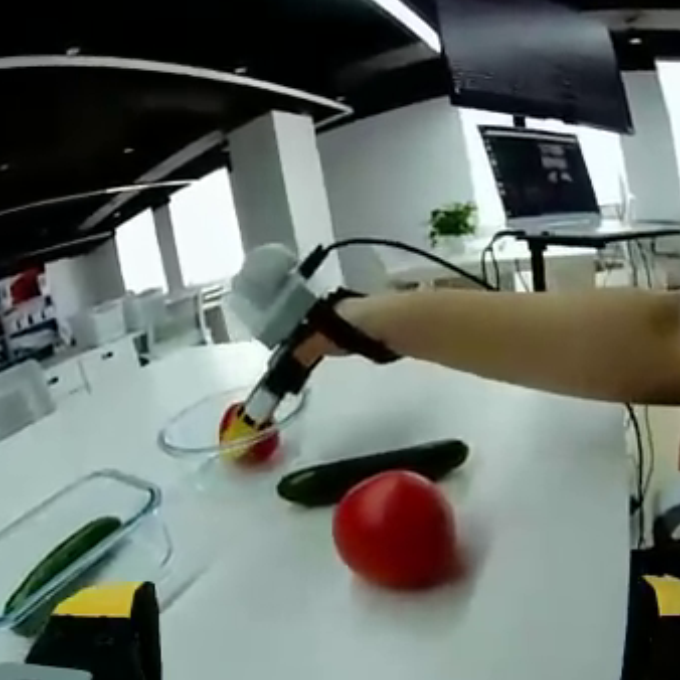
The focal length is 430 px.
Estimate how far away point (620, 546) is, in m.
0.236
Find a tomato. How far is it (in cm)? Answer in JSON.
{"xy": [391, 524], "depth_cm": 23.0}
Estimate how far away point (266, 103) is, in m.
3.692
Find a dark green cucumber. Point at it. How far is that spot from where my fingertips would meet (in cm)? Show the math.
Where the fingertips would meet: pixel (386, 543), depth ≈ 12.4 cm
Dark green cucumber: pixel (320, 483), depth ≈ 34.8 cm
Ahead = object depth - fingertip depth = 34.8 - 12.4 = 22.4 cm
Right of the fingertips ≈ -5.9 cm
Down from the fingertips ≈ 3.8 cm
Total distance = sqrt(ahead^2 + right^2 + down^2) = sqrt(22.4^2 + (-5.9)^2 + 3.8^2) = 23.5 cm
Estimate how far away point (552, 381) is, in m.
0.316
